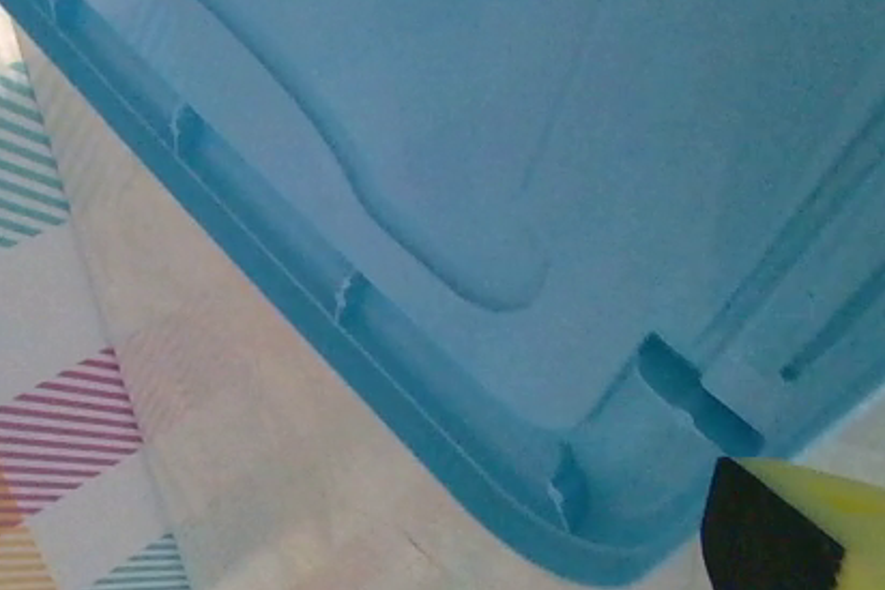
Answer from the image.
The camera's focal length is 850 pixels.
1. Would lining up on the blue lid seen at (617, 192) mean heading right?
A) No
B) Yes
B) Yes
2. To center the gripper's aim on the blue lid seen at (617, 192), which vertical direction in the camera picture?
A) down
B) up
B) up
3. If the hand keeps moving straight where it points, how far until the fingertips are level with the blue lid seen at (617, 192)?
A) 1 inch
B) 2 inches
B) 2 inches
